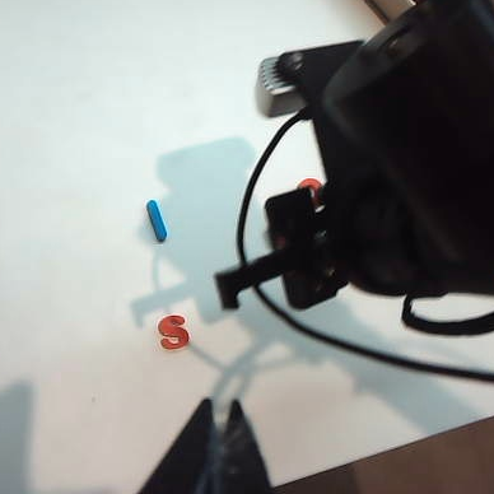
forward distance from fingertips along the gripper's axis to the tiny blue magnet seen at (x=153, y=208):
31.1 centimeters
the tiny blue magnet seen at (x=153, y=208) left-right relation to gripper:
left
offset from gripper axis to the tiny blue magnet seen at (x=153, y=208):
8.7 centimeters to the left, 14.5 centimeters down
